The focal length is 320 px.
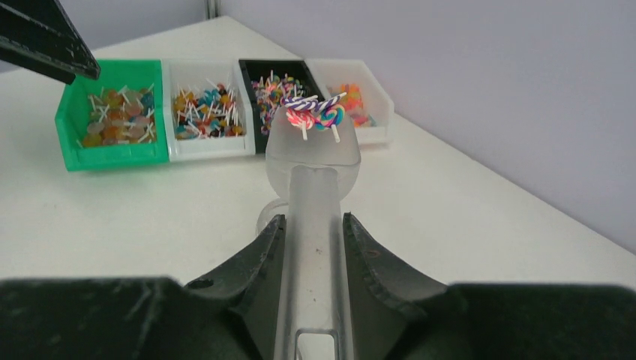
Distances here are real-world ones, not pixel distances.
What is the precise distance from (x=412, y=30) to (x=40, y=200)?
612 millimetres

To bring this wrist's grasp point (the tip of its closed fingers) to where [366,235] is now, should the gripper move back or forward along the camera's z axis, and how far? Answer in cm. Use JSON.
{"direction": "back", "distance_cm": 3.4}

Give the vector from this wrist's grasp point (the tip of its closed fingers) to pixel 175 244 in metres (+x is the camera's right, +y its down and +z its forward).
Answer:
(-0.176, 0.059, 0.252)

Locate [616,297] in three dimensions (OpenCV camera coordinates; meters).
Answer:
(0.031, 0.012, 0.033)

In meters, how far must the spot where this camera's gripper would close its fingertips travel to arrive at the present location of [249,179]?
0.36

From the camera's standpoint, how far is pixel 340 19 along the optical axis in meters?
0.64

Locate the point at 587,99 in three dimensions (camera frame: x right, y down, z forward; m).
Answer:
(0.383, -0.119, 0.456)

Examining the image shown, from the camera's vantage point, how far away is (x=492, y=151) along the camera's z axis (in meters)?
0.59

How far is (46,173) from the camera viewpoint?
0.43 meters

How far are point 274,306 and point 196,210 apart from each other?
0.38 metres

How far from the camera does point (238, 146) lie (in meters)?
0.48

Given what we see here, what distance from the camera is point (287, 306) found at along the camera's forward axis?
4.34 inches

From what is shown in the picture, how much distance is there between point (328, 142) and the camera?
0.18 metres

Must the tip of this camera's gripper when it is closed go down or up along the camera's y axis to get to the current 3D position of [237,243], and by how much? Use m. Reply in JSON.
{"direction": "down", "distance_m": 0.060}

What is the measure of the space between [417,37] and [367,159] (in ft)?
0.76

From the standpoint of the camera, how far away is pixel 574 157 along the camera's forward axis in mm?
507

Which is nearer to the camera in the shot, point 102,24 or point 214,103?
point 214,103

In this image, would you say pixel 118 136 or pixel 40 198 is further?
pixel 118 136

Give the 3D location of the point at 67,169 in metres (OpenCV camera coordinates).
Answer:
(-0.319, -0.017, 0.408)

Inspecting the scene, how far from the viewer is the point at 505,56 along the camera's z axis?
492 mm

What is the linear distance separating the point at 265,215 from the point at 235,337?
40.0cm

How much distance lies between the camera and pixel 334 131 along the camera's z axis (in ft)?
0.59

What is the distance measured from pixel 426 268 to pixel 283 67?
16.24 inches

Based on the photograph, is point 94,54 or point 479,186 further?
point 94,54

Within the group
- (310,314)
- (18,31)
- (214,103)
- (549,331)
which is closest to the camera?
(549,331)

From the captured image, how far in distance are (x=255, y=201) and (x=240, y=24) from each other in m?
0.56

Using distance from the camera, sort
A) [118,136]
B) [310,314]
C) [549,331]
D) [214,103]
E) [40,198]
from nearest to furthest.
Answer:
1. [549,331]
2. [310,314]
3. [40,198]
4. [118,136]
5. [214,103]
